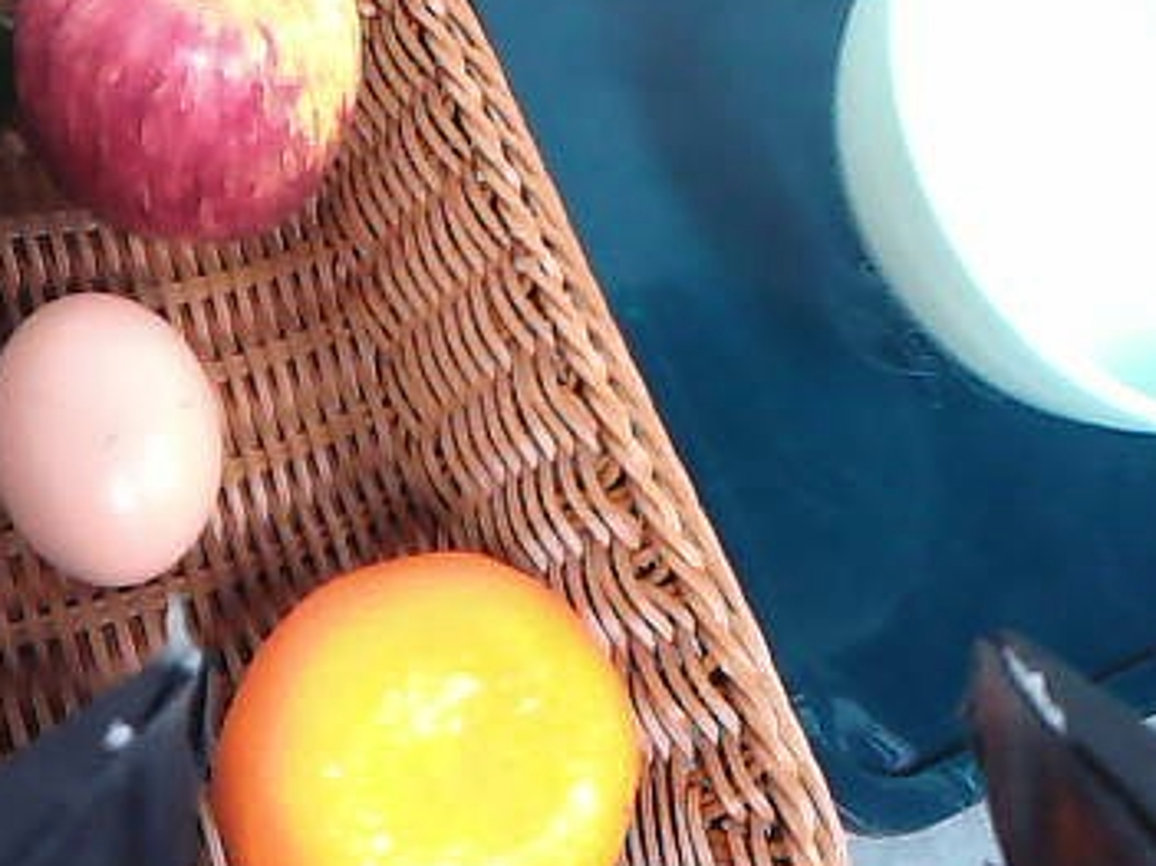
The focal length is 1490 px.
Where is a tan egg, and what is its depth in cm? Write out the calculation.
Pixel: (100, 419)
Edge pixels: (103, 294), (103, 584)
Span in the image = 584 - 294 = 290 px
Real span ~ 5.7 cm
Depth = focal length * real span / span in the image = 1490 * 5.7 / 290 = 29.3 cm
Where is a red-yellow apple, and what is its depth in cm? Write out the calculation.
Pixel: (189, 31)
Edge pixels: (18, 57), (357, 57)
Span in the image = 357 - 18 = 339 px
Real span ~ 6.6 cm
Depth = focal length * real span / span in the image = 1490 * 6.6 / 339 = 29.0 cm
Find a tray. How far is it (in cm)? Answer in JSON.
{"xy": [907, 512], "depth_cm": 39.1}
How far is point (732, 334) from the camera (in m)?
0.40
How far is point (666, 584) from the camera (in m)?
0.30
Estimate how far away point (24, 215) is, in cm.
33.9
